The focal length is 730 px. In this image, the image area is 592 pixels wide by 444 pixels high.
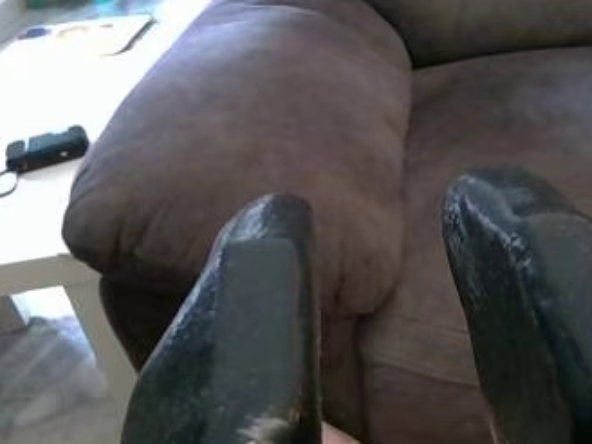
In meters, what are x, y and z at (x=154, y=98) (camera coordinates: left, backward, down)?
(0.126, -0.648, -0.110)

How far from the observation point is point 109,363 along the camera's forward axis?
39.52 inches

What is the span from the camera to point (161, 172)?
559mm

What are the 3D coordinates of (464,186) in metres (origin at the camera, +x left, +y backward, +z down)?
(-0.021, -0.089, -0.004)

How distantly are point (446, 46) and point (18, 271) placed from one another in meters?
0.62

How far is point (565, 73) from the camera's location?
2.775ft

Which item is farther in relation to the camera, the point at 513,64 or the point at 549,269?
the point at 513,64

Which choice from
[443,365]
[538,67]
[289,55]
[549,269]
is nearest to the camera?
[549,269]

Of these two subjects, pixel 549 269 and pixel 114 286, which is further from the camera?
pixel 114 286

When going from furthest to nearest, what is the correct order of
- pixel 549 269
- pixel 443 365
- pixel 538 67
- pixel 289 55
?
pixel 538 67
pixel 289 55
pixel 443 365
pixel 549 269

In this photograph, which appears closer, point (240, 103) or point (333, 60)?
point (240, 103)

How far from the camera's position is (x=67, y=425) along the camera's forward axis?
1135mm

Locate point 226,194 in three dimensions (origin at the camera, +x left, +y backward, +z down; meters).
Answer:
(0.053, -0.549, -0.022)

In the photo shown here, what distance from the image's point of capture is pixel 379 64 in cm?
83.0

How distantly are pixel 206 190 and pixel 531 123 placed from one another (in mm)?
386

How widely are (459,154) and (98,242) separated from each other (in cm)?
37.9

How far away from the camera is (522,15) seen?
0.93m

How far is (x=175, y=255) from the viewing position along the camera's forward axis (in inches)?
21.68

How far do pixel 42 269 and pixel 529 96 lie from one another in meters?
0.61

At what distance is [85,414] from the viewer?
3.760 feet

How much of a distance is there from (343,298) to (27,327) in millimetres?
956

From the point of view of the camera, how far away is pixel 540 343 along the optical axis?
0.06 m

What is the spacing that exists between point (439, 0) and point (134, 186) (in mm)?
554
